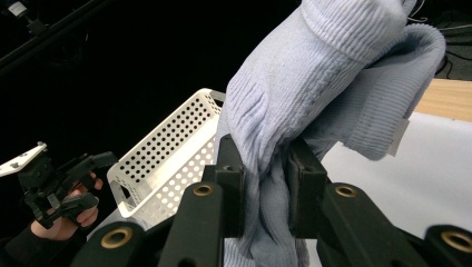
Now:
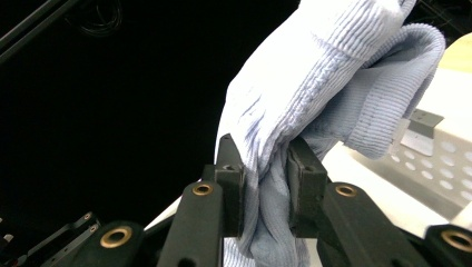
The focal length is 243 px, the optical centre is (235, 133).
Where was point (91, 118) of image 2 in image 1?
[55, 134]
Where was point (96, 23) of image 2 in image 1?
[61, 59]
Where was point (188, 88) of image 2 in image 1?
[138, 108]
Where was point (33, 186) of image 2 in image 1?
out of view
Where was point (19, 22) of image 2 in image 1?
out of view
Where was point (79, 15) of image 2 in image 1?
[48, 53]
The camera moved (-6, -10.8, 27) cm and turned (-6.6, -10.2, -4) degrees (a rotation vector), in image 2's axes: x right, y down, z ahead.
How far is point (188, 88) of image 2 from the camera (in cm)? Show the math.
Same point in image 1: (138, 108)
Lens distortion: small
With the camera's turn undone = (138, 108) rotated by (6.6, 10.2, 4) degrees = (187, 76)
Disparity in y = 76 - 88 = -12 px
Pixels from centre = 76 - 133 = -57 px
Depth = (focal length · move down - pixels from centre · move ahead) / disparity = (243 · (-10.8) - (-57) · 27) / (-12) = (-2624.4 - (-1539)) / (-12) = -1085.4 / (-12) = 90.5 cm
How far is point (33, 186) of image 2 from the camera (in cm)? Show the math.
Same point in image 1: out of view, so can't triangulate
Depth by eye ≈ 81.6 cm
